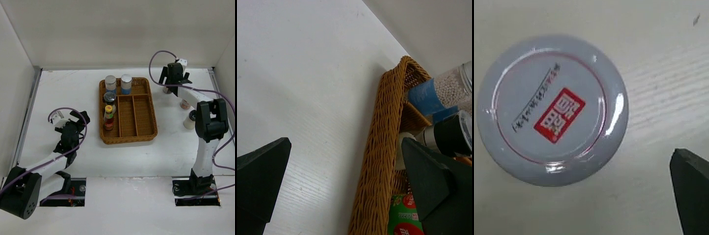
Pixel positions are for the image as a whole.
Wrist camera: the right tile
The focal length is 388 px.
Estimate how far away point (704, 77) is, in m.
0.246
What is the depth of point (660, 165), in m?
0.241
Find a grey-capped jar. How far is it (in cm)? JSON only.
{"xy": [552, 110], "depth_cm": 15.2}
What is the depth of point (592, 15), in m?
0.255
